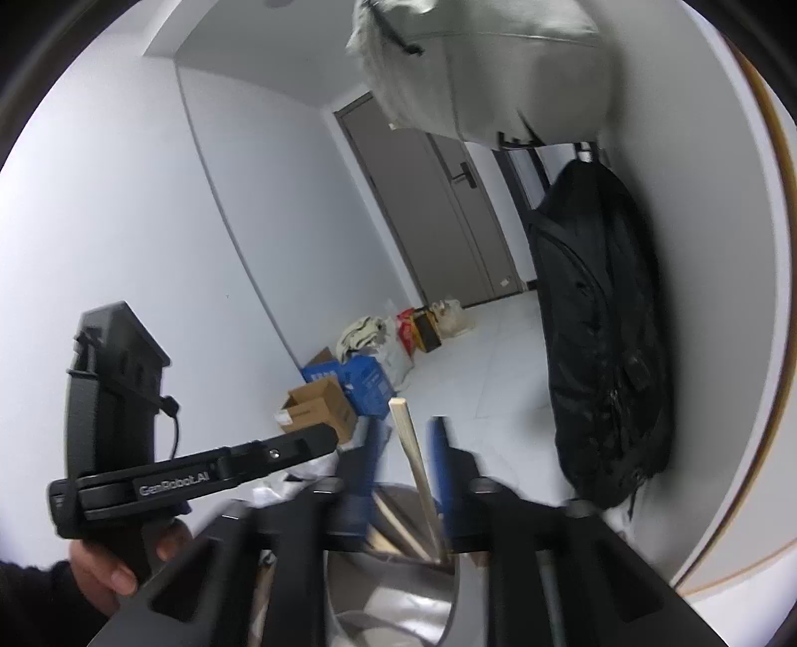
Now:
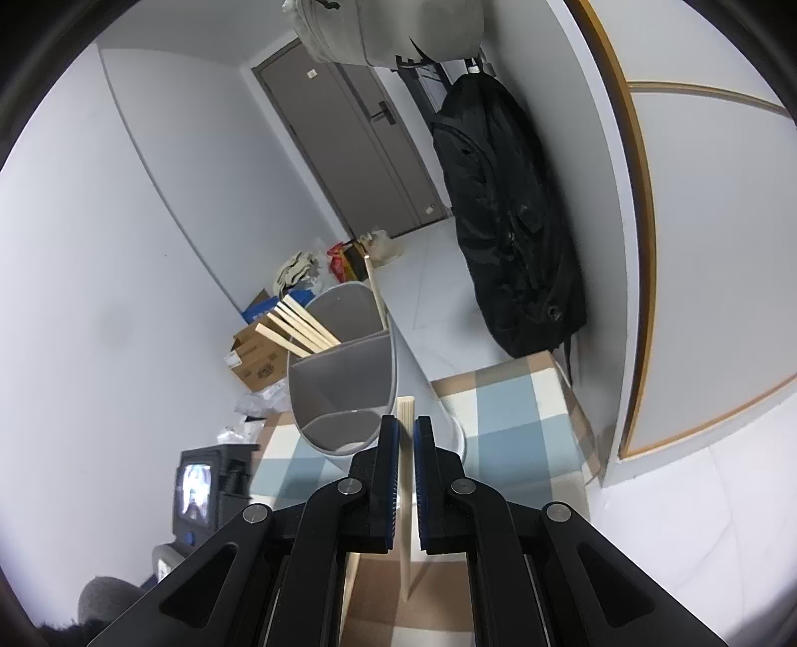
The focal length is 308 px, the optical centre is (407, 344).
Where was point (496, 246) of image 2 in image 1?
[593, 402]
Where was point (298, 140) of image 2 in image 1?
[377, 194]
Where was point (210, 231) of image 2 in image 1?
[278, 279]
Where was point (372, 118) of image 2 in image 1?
[453, 180]
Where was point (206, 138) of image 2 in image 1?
[283, 180]
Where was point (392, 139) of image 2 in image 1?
[472, 204]
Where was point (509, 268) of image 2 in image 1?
[601, 425]
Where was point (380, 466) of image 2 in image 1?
on the gripper
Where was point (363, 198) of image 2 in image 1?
[439, 263]
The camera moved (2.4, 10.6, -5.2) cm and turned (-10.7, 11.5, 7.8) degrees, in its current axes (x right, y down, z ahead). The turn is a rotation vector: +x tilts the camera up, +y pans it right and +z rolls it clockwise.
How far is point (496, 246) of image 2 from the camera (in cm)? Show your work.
In image 1: (593, 402)
Lens distortion: too large to triangulate
Depth by eye ≈ 36.5 cm
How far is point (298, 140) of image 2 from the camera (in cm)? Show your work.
In image 1: (377, 194)
Lens distortion: too large to triangulate
Depth by eye ≈ 196.9 cm
